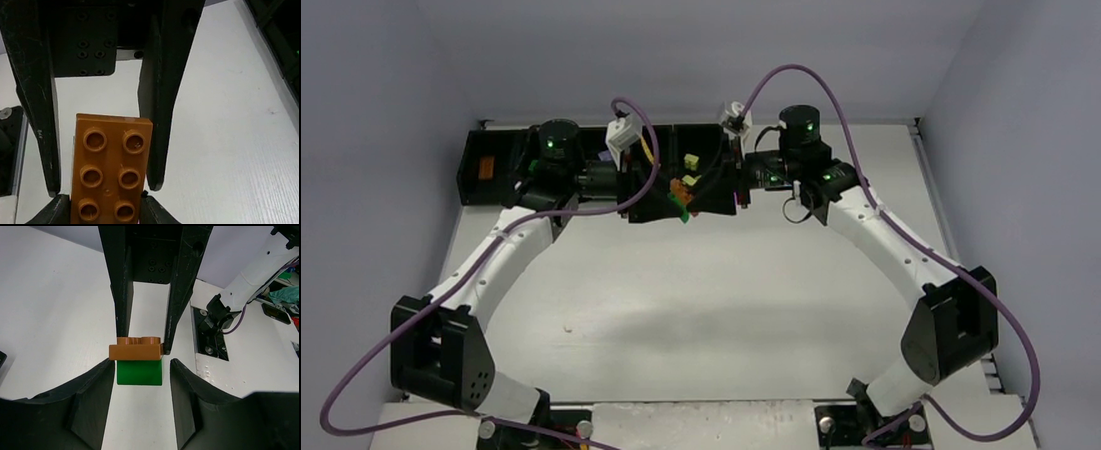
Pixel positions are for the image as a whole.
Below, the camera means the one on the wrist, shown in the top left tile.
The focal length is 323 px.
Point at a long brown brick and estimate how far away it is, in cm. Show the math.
Position in the image: (107, 177)
Opposite edges: (72, 181), (142, 186)
Apparent size = √((142 - 72)² + (186 - 181)²) = 70 px
Physical size ≈ 3.1 cm
Depth = focal length × physical size / apparent size = 323 × 3.1 / 70 = 14.3 cm
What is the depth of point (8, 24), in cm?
12.7
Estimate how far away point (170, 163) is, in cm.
48.0
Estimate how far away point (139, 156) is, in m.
0.135
